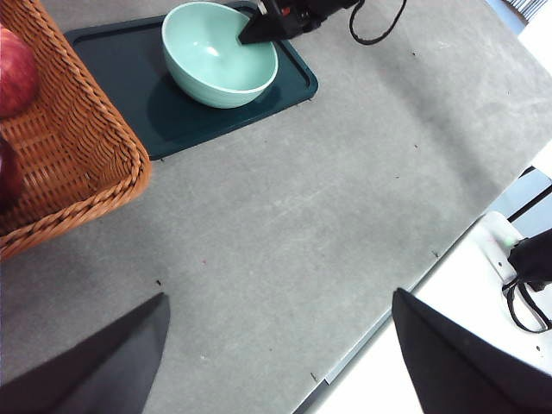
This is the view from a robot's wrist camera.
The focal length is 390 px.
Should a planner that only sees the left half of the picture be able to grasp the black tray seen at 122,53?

Yes

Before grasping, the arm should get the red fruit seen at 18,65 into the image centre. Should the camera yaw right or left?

Left

